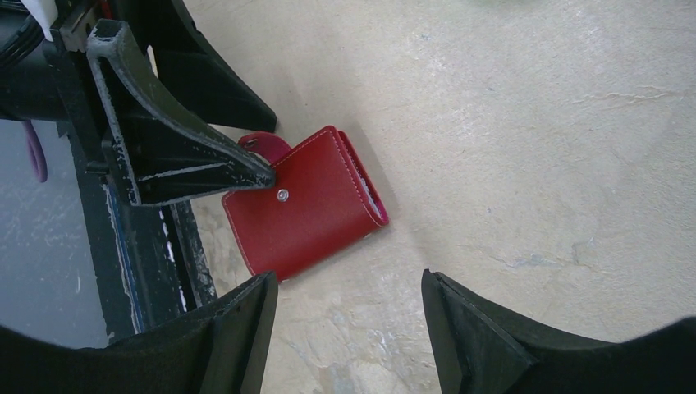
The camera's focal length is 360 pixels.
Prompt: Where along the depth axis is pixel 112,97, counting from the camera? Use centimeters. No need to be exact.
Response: 16 centimetres

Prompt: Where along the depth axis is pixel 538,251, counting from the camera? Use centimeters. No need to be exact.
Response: 19 centimetres

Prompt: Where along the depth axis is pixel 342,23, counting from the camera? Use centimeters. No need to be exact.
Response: 26 centimetres

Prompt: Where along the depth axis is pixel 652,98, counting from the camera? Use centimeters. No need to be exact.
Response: 17 centimetres

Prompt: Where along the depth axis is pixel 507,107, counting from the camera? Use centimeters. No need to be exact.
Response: 20 centimetres

